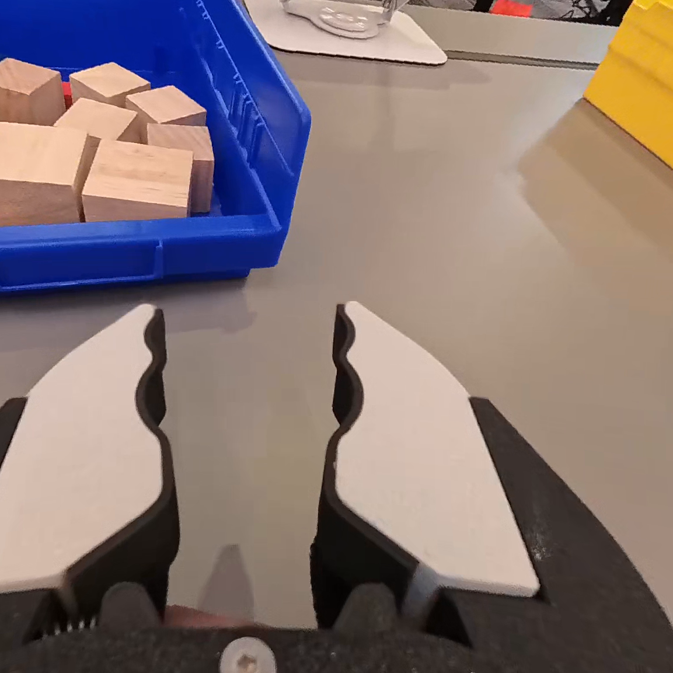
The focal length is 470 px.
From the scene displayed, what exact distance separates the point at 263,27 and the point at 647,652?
0.610 metres

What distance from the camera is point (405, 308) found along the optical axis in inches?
11.78

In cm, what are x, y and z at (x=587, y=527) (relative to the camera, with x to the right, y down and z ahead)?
(3.4, 2.8, 7.5)

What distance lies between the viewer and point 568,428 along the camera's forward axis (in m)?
0.273

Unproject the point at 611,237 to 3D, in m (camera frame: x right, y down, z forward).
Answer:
(0.207, -0.078, 0.416)

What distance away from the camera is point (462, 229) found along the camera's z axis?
370 millimetres

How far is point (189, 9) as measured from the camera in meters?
0.350

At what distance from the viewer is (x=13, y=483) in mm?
65

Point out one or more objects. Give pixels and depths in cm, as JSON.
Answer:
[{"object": "cubes", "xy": [28, 170], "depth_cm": 20.7}, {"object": "blue box", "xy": [34, 261], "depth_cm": 19.0}, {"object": "table", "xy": [453, 267], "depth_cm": 33.8}, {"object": "stand", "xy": [349, 31], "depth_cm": 55.8}]

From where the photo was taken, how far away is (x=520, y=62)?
64.9 cm

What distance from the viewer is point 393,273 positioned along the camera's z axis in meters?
0.317

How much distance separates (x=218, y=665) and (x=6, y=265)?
204 millimetres

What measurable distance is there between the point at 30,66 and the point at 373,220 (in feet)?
0.841

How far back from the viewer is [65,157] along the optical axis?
0.220 m
